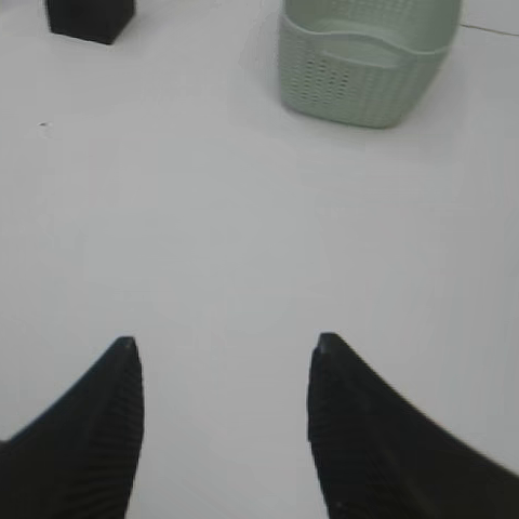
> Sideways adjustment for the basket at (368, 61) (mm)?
I'd say 128 mm to the right.
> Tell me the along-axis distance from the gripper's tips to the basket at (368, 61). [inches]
Approximately 15 in.
